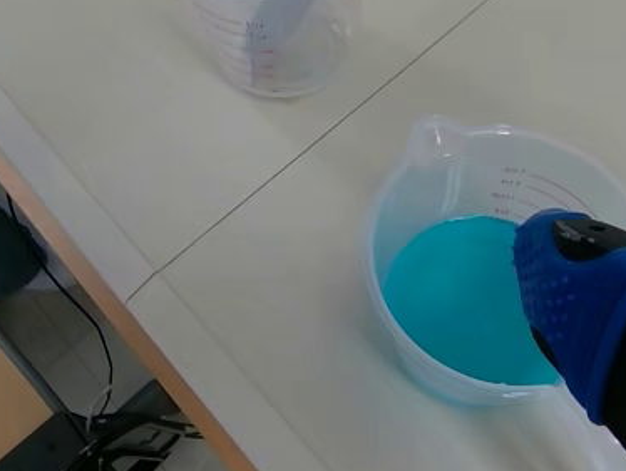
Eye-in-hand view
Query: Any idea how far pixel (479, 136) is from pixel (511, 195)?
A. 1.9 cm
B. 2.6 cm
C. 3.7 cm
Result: C.
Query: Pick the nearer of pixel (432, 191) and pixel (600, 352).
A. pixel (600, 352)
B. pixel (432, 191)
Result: A.
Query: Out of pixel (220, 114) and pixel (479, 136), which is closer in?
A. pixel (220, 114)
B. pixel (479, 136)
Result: B.
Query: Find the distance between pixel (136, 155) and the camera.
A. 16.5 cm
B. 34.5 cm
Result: B.
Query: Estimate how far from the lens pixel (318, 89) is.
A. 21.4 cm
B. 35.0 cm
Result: B.
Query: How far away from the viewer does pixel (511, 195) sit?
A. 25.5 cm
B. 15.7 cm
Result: A.
